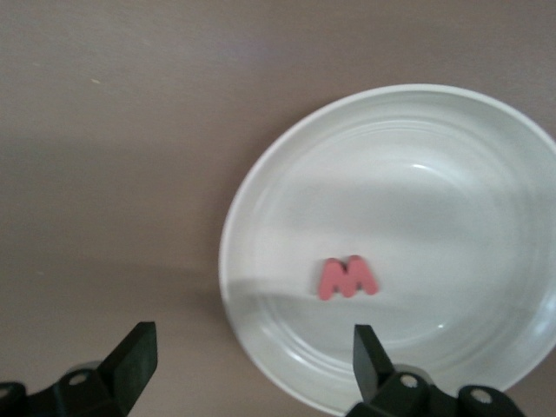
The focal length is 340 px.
What's the depth of the spot at <420, 129> in this frame? Use centimetres. Leave out the unit.
Answer:
17.9
Is the spot at <70, 131> more than 10 centimetres from where the picture was taken?
Answer:
Yes
the depth at the spot at <195, 190>? Use centimetres. Leave out the unit.
Answer:
20.1
Is the separation between the spot at <281, 264> and the camera under 10 centimetres?
Answer:
No
So how far away from us is the spot at <507, 75> in this picture? Use centimetres. Leave out the unit.
Answer:
18.0
please estimate depth for the spot at <282, 161>
Use centimetres. Leave out the unit.
Answer:
17.9
What's the length of the vector from the spot at <70, 131> to the spot at <281, 264>? Use centimetres. Leave out the unit.
Answer:
14.6
Depth to the spot at <258, 337>, please. Use centimetres. Leave out the unit.
Answer:
20.3
